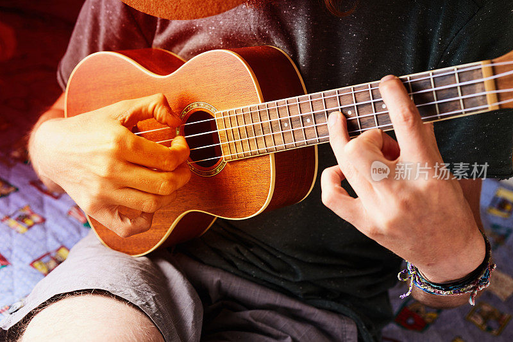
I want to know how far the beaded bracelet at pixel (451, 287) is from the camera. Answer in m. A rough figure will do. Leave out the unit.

0.49

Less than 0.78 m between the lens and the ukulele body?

yes

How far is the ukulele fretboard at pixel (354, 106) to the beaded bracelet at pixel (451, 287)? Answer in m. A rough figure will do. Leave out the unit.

0.17

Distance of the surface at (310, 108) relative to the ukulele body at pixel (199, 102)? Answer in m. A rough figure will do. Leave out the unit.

0.12

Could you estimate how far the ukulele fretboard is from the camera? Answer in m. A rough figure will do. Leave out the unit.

0.47

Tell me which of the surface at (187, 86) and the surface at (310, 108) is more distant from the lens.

surface at (187, 86)

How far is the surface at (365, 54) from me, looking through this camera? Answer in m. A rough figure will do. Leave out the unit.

0.53

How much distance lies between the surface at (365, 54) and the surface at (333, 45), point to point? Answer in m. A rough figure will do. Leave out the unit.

0.03

